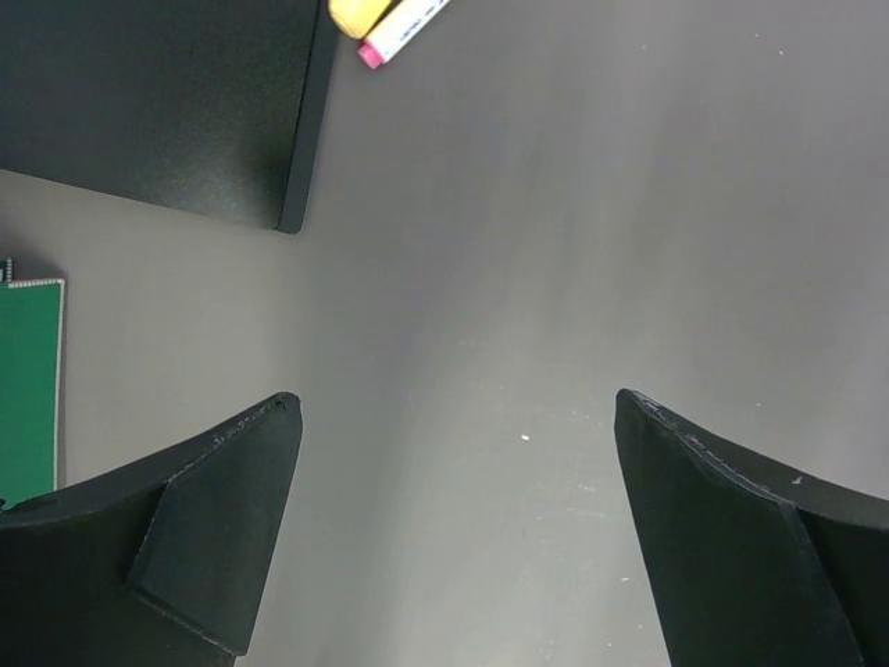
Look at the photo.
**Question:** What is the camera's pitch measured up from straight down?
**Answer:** Around 17°

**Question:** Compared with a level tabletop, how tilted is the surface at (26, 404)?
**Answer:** Around 74°

